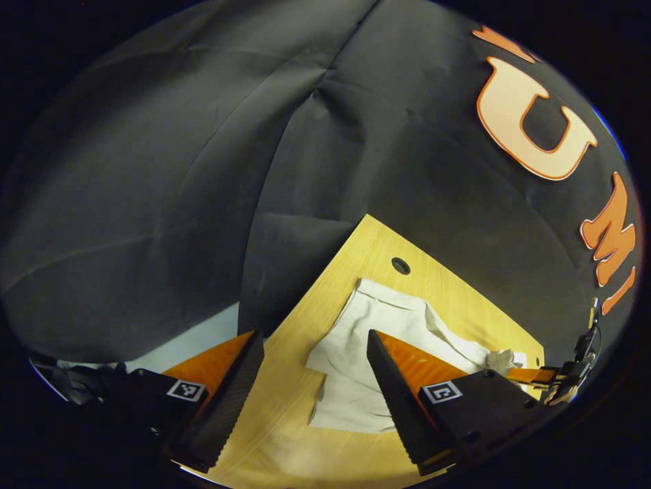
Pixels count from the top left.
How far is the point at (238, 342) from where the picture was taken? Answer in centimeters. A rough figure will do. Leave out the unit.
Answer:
12
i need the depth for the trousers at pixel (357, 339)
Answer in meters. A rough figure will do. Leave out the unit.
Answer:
0.24
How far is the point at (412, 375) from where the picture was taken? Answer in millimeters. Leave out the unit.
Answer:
85
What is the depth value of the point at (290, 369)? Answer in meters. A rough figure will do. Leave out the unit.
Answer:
0.19
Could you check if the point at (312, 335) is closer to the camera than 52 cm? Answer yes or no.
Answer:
Yes.
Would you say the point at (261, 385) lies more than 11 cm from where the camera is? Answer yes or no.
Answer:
Yes.
